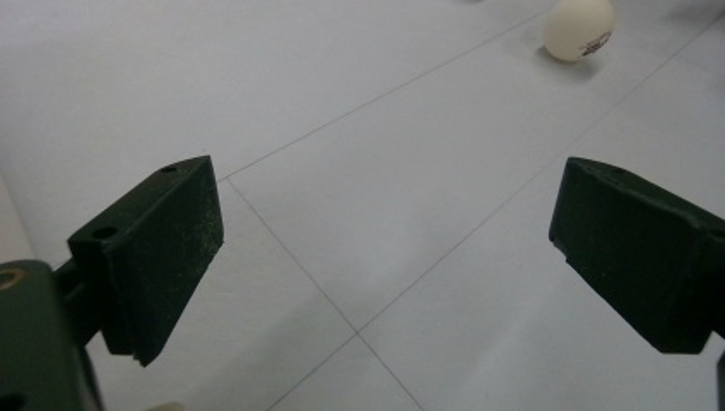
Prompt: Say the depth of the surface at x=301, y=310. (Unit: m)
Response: Estimated at 0.132 meters.

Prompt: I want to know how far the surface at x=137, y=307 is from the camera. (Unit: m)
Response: About 0.063 meters.

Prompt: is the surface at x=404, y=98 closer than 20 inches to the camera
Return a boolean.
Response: true

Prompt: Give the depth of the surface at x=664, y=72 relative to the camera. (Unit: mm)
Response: It's 251 millimeters away.

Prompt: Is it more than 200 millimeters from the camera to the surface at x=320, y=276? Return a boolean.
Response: false

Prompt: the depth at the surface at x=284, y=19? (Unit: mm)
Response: Close to 256 millimeters.

